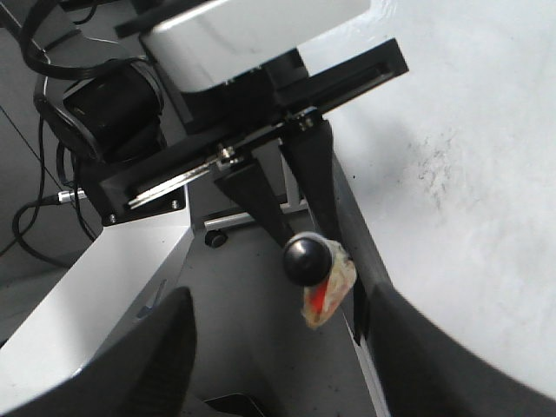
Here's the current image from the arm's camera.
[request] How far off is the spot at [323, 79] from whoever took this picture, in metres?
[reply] Approximately 0.204 meters.
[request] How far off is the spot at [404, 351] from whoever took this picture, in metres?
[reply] Approximately 0.093 meters.
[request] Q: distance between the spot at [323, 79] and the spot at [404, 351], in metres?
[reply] Approximately 0.143 meters.
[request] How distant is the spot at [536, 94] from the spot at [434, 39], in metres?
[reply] Approximately 0.098 meters.
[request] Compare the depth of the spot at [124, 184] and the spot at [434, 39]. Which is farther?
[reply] The spot at [434, 39].
